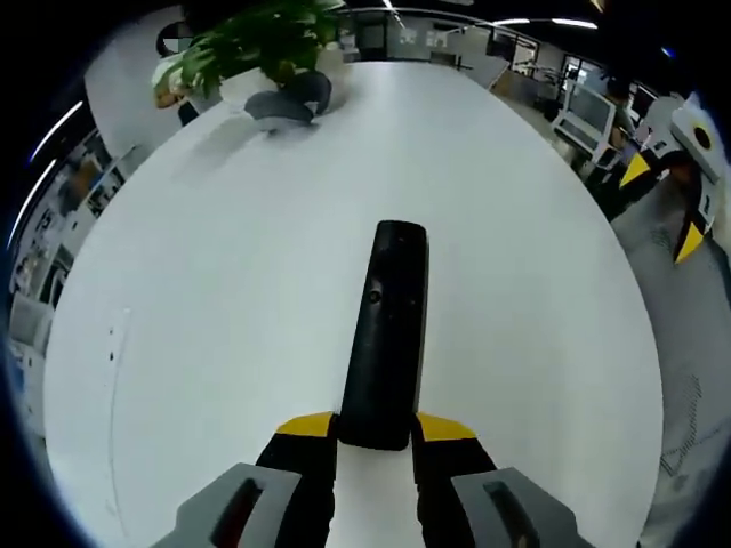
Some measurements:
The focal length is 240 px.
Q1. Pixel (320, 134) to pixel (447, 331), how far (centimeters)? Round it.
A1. 32 cm.

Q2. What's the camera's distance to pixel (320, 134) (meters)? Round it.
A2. 0.29 m.

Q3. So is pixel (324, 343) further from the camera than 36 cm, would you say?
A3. No.

